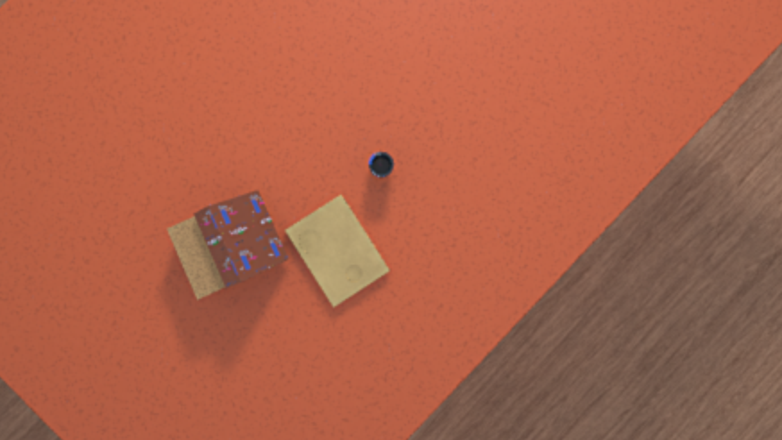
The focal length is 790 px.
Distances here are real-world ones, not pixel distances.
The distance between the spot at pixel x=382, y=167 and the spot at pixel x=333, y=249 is 136 mm.
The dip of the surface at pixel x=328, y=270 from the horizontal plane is 0°.
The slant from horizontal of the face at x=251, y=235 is 58°.
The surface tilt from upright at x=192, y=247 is 90°.
